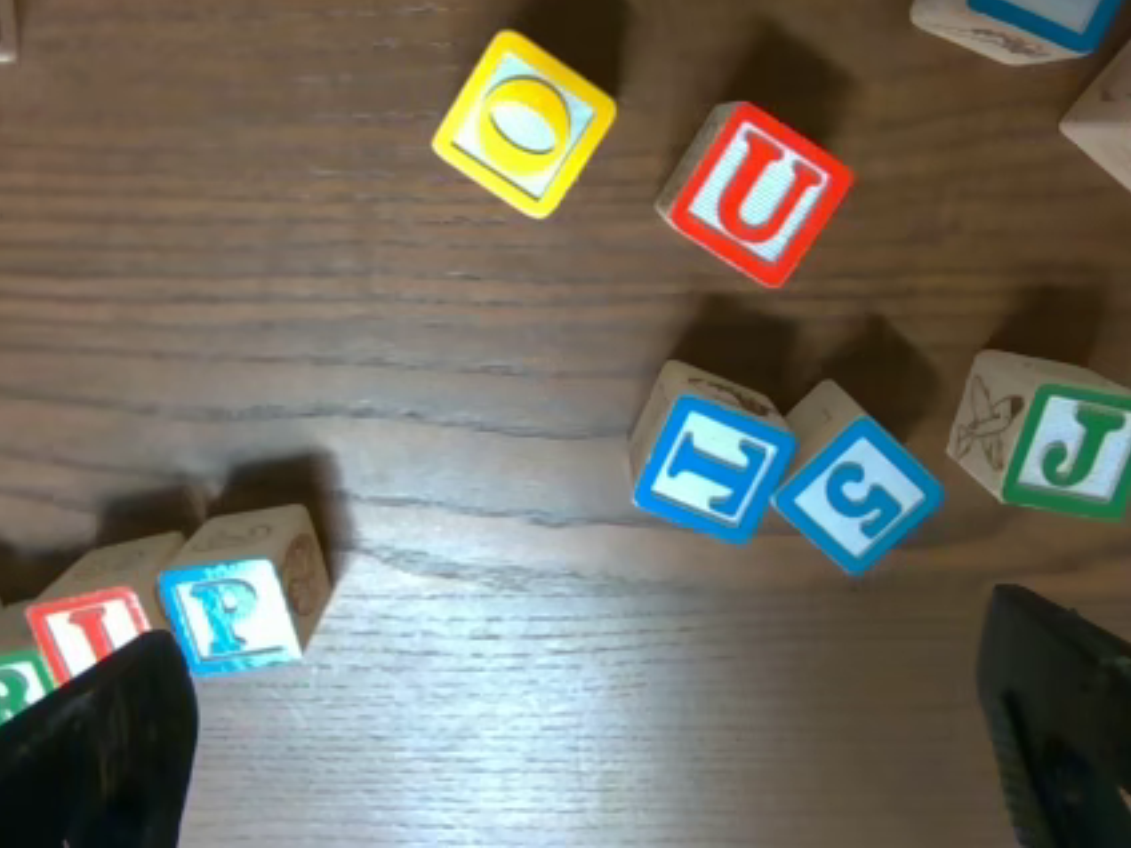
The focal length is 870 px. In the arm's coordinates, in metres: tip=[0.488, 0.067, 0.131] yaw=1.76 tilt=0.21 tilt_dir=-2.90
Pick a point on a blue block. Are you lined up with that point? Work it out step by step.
Blue block: pixel (860, 500)
Going straight down, the gripper lands at: (565, 386)
Error right in the picture ≈ 0.069 m
Error up in the picture ≈ -0.019 m
Picture right, in the arm's axes = (cos(yaw), sin(yaw)) = (cos(1.76), sin(1.76)) = (-0.188, 0.982)
Picture up, in the arm's axes = (-sin(yaw), cos(yaw)) = (-0.982, -0.188)
Move = error right × picture right + error up × picture up = 0.069 × (-0.188, 0.982) + (-0.019) × (-0.982, -0.188) = (0.006, 0.071) m
Goal = tip + move = (0.488, 0.067) + (0.006, 0.071) = (0.494, 0.138) m
Distance to move = √(0.006² + 0.071²) = 0.071 m
Lined up (within 0.02 m)? 0.071 ≥ 0.02, so no
